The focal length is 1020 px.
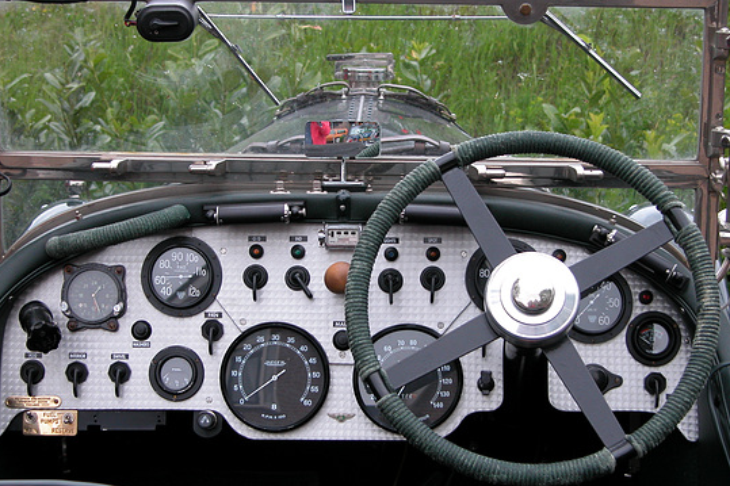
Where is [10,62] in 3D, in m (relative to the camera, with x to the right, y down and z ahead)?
(-1.16, -0.59, 3.31)

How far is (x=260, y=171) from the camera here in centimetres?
325

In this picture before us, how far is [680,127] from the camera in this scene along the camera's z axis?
3322mm

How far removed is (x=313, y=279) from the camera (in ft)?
10.2

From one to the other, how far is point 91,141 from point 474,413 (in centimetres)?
155

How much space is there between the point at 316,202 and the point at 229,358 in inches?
21.3

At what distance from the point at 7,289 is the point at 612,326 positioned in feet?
5.95

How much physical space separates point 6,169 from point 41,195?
142 millimetres

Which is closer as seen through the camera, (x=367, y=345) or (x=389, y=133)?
(x=367, y=345)

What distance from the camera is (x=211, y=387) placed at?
309cm

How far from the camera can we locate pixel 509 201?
3070mm

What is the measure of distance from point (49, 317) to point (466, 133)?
146cm

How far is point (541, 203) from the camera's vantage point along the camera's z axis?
10.2 feet

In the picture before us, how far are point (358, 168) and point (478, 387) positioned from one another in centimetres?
79

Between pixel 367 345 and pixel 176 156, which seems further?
pixel 176 156

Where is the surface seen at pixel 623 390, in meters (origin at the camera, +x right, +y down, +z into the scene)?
(0.77, 0.44, 3.04)

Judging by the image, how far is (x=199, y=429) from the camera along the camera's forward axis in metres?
3.09

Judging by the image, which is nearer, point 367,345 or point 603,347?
point 367,345

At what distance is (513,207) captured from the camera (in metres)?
3.04

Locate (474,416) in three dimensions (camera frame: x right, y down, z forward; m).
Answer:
(0.37, 0.58, 3.41)

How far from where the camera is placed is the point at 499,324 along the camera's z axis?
2.35 metres
